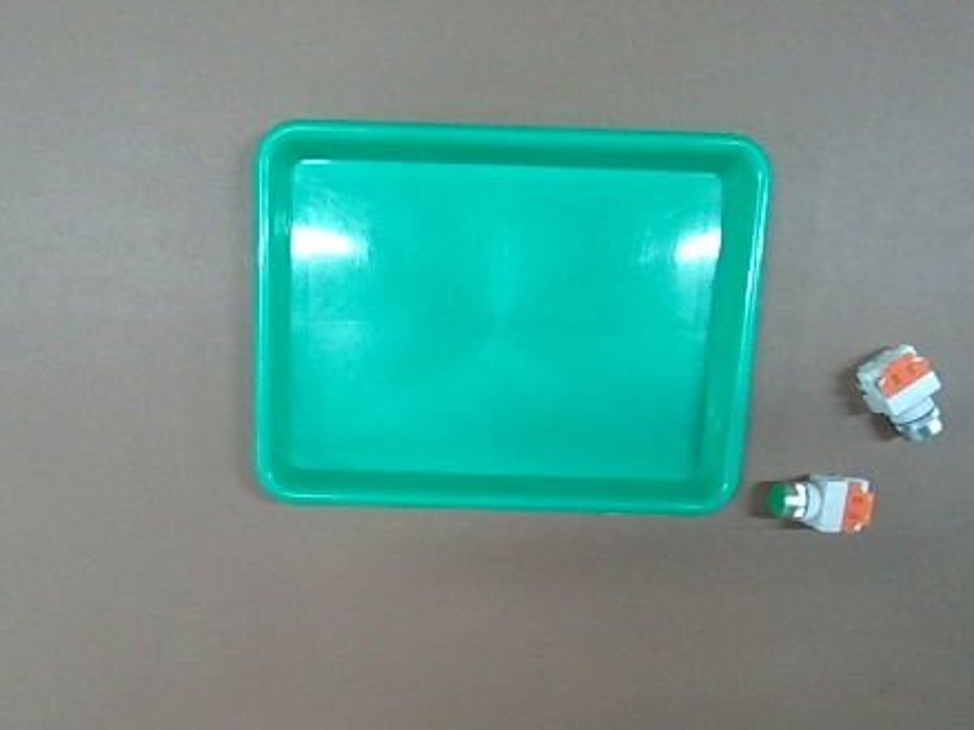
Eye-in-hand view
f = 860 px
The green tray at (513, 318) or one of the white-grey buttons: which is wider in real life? the green tray
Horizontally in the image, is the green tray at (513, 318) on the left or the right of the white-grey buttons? left
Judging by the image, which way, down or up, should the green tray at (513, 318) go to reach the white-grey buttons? down
